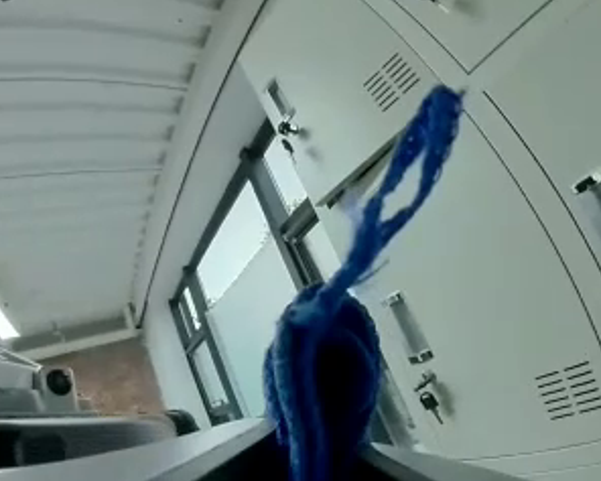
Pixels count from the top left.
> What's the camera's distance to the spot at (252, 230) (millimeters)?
Looks like 2370 mm.
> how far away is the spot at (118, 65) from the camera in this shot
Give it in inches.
Looks like 55.6 in.
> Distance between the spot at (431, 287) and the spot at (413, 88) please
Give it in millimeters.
I get 268 mm.
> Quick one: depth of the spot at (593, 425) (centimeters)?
Somewhere near 21.7 cm.
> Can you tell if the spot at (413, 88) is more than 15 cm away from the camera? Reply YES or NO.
YES
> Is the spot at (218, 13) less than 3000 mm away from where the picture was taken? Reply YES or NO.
YES
